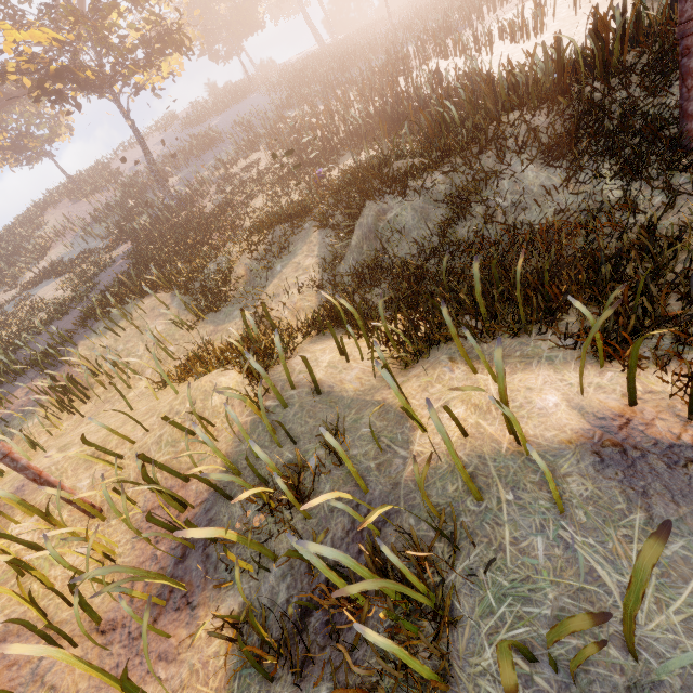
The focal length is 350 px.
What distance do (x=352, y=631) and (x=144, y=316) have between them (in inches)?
457

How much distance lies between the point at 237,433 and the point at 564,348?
14.2 ft

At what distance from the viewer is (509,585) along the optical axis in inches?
88.7

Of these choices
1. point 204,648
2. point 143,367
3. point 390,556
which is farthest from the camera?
point 143,367

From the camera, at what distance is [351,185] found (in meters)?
8.90

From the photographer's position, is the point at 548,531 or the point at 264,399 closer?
the point at 548,531

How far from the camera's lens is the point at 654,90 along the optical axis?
543 centimetres

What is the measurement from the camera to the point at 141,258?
15719 mm

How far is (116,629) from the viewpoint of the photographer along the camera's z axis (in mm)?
3590

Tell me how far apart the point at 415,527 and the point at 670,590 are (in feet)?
5.23

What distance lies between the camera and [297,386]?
213 inches

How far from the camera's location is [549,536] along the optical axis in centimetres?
234

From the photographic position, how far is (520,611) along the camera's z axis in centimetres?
213

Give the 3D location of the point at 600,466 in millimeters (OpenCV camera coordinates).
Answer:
(1868, 880, 2549)

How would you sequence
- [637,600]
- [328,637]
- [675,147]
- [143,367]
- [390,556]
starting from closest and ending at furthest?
1. [637,600]
2. [390,556]
3. [328,637]
4. [675,147]
5. [143,367]

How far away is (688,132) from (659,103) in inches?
31.8

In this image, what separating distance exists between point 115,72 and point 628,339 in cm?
2230

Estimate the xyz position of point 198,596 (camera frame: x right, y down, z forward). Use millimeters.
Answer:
(-1477, 2494, 3463)

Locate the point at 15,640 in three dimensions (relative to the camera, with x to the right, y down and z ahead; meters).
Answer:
(-3.52, 3.13, 3.69)

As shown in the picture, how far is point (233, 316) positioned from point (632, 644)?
9.48 meters

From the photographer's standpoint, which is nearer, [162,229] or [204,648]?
[204,648]

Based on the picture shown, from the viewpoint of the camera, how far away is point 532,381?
11.2ft
